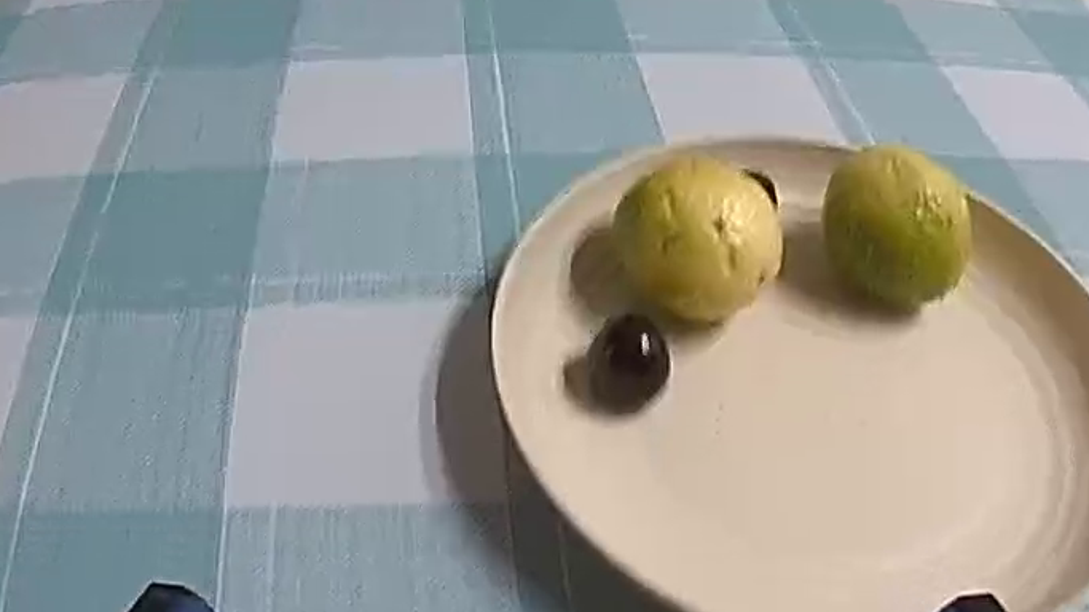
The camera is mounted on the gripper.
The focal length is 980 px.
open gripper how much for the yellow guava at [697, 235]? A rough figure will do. Approx. 6 cm.
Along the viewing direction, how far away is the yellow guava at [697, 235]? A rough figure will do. Approx. 31 cm.
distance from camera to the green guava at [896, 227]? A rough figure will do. Approx. 33 cm.
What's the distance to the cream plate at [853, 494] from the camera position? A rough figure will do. Approx. 30 cm.
